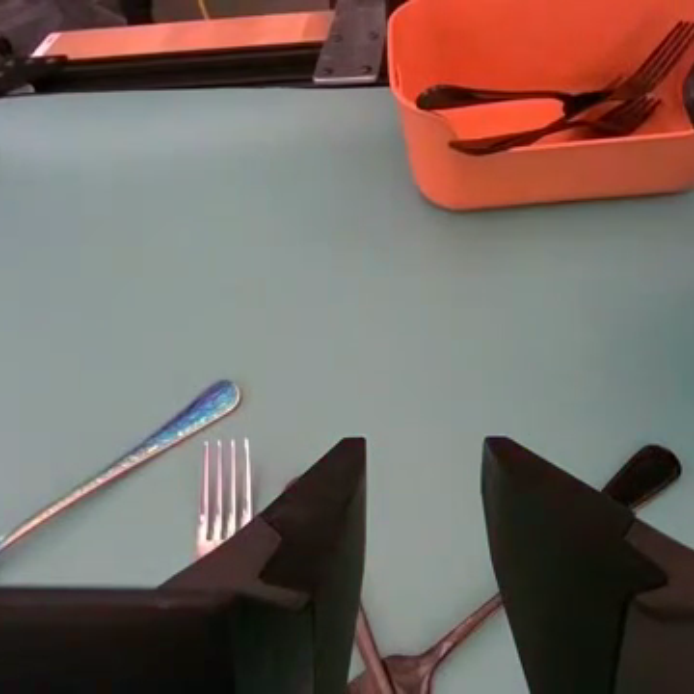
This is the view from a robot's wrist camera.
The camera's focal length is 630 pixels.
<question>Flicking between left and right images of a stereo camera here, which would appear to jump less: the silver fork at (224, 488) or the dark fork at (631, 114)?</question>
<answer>the dark fork</answer>
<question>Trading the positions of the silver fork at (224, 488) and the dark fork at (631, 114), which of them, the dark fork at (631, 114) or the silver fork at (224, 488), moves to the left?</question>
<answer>the dark fork</answer>
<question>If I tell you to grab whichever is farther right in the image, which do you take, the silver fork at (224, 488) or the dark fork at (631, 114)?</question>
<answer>the dark fork</answer>
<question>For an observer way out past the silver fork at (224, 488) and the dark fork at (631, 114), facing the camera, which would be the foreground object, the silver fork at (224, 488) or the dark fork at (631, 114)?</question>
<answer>the dark fork</answer>
